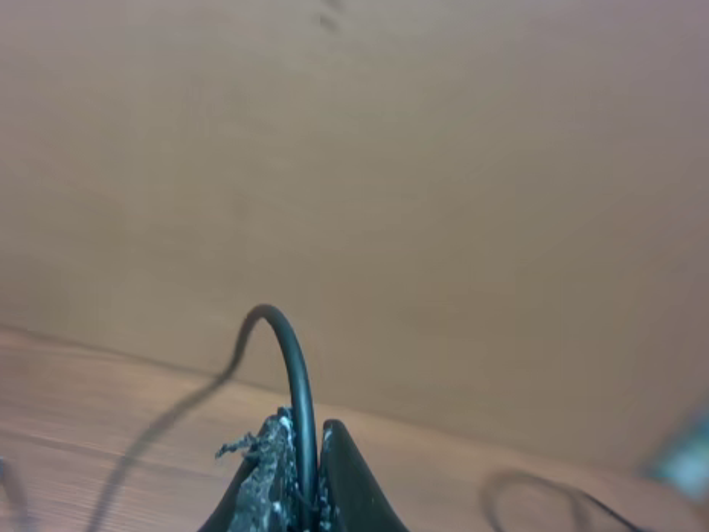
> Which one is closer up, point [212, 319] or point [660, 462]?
point [212, 319]
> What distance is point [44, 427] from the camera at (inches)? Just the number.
23.7
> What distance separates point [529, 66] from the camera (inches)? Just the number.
20.0
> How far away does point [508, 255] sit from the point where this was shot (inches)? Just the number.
24.3
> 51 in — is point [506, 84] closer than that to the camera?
yes
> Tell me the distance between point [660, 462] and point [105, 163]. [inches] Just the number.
35.7
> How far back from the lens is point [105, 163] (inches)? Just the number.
22.7
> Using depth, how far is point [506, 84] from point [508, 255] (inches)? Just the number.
7.9
